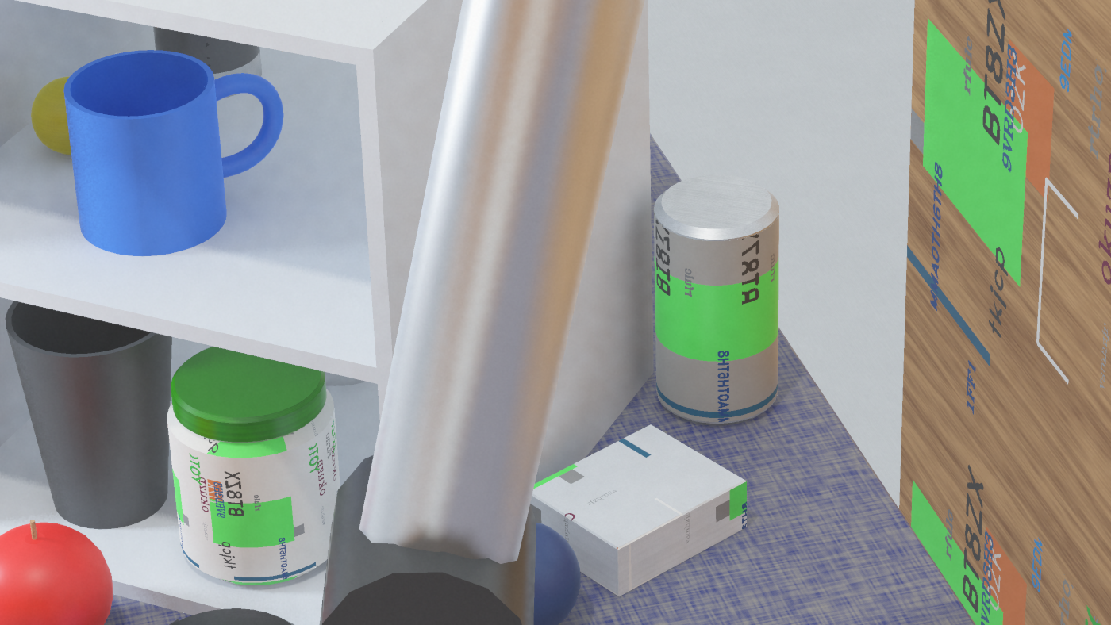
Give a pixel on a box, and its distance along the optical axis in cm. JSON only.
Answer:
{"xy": [640, 508], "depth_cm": 167.7}

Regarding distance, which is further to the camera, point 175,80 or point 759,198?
point 759,198

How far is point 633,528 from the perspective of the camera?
1.662 metres

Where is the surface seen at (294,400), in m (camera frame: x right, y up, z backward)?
(-0.127, -0.043, -1.625)

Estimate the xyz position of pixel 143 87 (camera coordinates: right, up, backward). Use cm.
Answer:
(-20.4, 11.1, -165.2)

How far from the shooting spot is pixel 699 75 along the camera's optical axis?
3623mm

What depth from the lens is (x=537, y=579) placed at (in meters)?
1.604

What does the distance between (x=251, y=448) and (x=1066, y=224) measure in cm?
55.5

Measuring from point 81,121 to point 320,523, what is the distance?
0.234 meters

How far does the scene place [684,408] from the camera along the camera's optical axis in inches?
70.49

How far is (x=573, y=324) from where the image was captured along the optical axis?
171.8 cm

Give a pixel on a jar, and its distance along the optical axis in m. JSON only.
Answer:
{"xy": [252, 465], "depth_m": 1.622}

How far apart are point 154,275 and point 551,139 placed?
1.410 feet

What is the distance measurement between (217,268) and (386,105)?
18.5 centimetres

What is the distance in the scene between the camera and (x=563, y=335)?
4.229ft

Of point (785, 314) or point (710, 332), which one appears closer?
point (710, 332)

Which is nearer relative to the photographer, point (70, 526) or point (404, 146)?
point (404, 146)

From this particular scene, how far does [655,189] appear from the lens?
2018 mm

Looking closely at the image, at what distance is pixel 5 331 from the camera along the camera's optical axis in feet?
5.781
